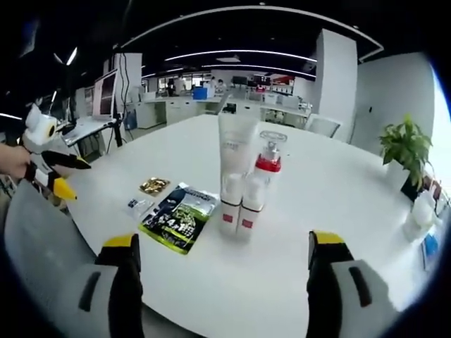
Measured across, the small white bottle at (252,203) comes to 27 mm.
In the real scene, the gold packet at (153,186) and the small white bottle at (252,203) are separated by 275 mm, point to point.
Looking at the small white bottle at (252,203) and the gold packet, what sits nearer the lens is the small white bottle.
